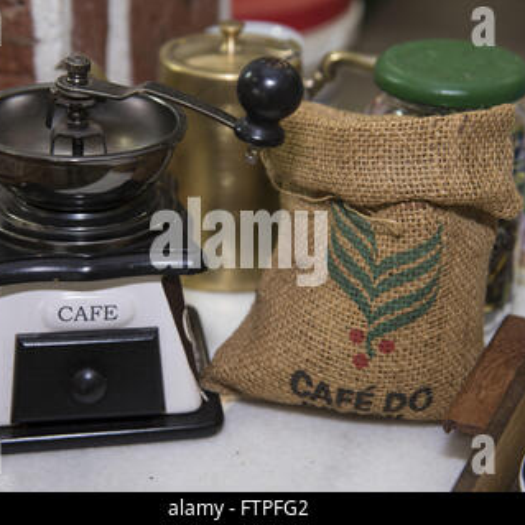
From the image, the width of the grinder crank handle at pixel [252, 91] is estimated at 4 cm.
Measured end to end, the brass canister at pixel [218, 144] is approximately 17 cm.
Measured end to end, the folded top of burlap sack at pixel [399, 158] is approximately 14 cm.
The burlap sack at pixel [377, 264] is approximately 15 cm in width.
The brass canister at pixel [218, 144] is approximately 9 cm in width.
